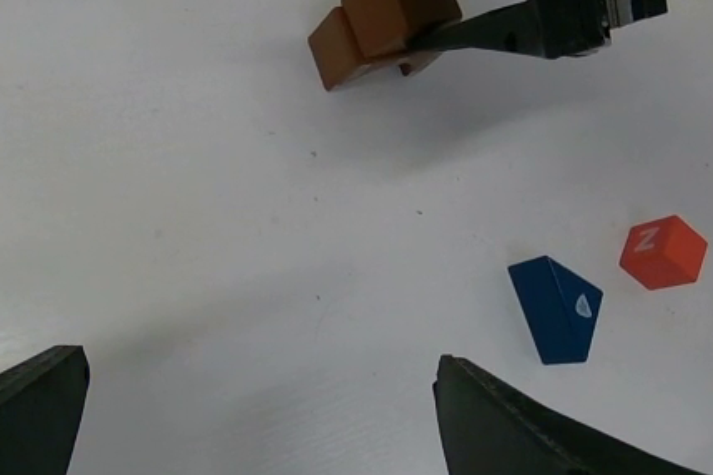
Is the blue wedge too wide to fit in the gripper, which opens to 7 cm?
(A) No
(B) Yes
Answer: (A) No
left or right: which way must the red cube near (663, 251) shift to be centred horizontally in the frame?
(A) right
(B) left
Answer: (B) left
In this wrist photo, which way must the blue wedge be shifted sideways to sit at the horizontal centre?
(A) right
(B) left
Answer: (B) left
